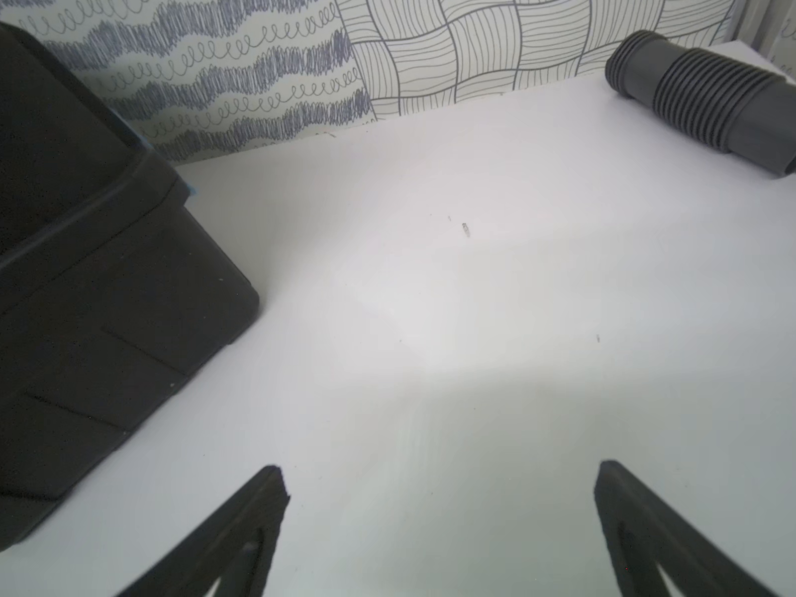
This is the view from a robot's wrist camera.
The side offset from the fingertips to the black toolbox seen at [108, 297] works out to 16.4 cm to the left.
According to the wrist camera, the black toolbox sits relative to the claw's center line at 1.3 cm up.
The black toolbox is at a depth of 16.5 cm.
